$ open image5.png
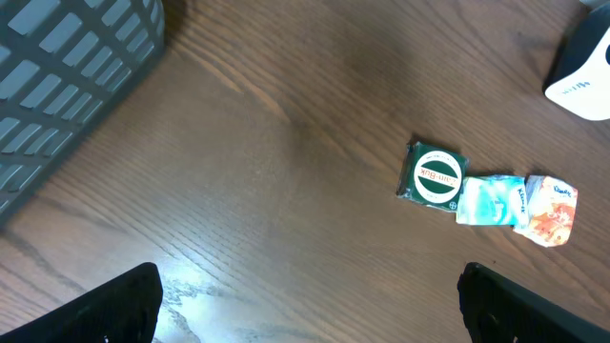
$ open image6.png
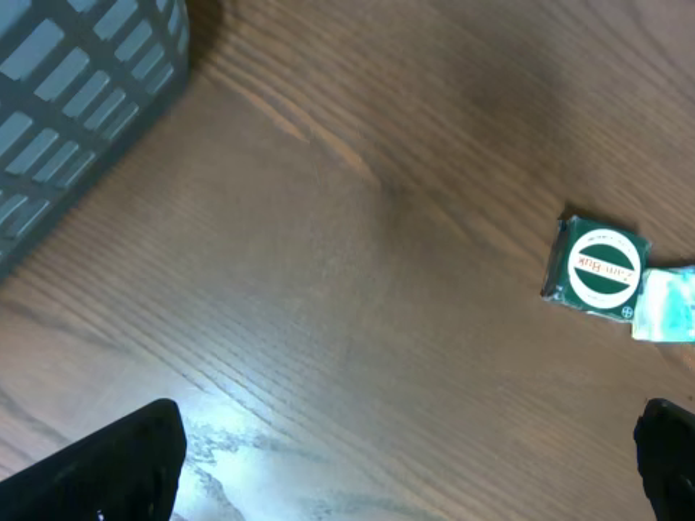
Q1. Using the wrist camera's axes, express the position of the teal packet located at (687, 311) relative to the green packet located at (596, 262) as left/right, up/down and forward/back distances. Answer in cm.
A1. 6.5 centimeters to the right, then 3.5 centimeters down, then 0.2 centimeters forward

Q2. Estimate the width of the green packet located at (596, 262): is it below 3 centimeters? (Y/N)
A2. N

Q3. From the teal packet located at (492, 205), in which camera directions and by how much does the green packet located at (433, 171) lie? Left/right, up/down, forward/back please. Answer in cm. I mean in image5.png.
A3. 6.5 centimeters to the left, then 3.6 centimeters up, then 0.2 centimeters back

